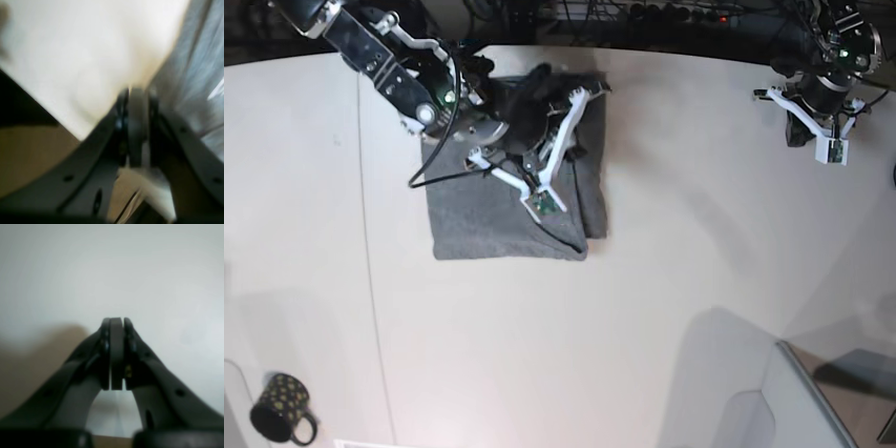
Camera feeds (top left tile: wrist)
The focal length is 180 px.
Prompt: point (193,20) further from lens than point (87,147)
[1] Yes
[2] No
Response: [1] Yes

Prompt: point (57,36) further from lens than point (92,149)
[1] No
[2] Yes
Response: [2] Yes

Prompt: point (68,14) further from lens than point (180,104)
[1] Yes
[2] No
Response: [1] Yes

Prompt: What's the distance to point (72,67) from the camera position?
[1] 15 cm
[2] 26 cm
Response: [2] 26 cm

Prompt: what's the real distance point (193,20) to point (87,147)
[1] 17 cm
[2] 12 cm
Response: [1] 17 cm

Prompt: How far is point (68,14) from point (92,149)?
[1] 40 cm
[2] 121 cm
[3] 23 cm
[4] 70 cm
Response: [3] 23 cm

